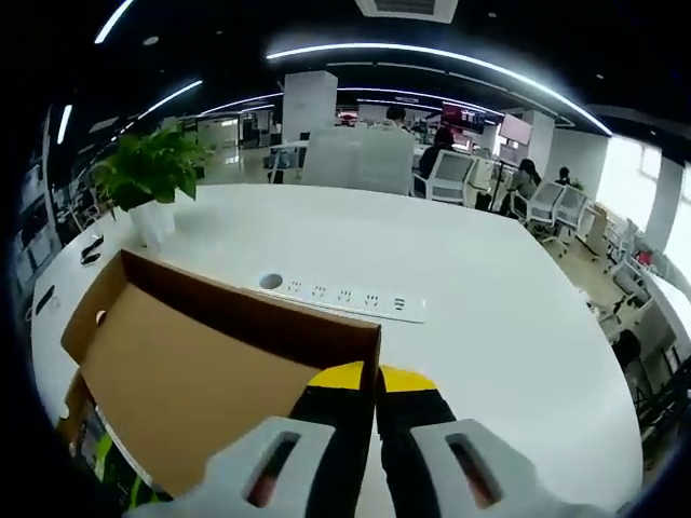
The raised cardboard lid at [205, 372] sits 111 millimetres from the camera.
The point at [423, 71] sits 3434 millimetres from the camera.
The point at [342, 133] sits 834 millimetres from the camera.
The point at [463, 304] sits 339 millimetres from the camera.
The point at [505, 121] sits 2158 millimetres from the camera.
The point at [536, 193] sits 1885 millimetres from the camera.
